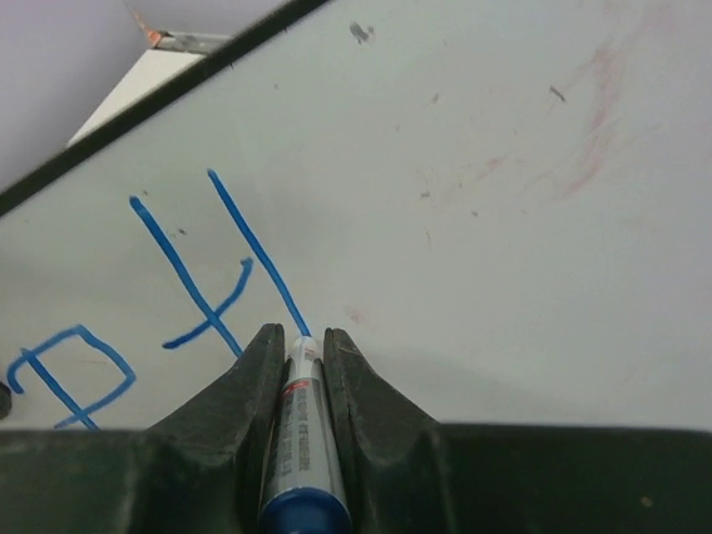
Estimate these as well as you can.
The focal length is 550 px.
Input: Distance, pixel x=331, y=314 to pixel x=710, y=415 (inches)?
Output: 6.8
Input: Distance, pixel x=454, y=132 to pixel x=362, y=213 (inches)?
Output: 1.4
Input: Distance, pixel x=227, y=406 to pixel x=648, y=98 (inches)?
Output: 6.1
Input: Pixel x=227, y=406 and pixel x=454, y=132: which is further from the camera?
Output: pixel x=454, y=132
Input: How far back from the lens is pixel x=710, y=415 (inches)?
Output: 9.3
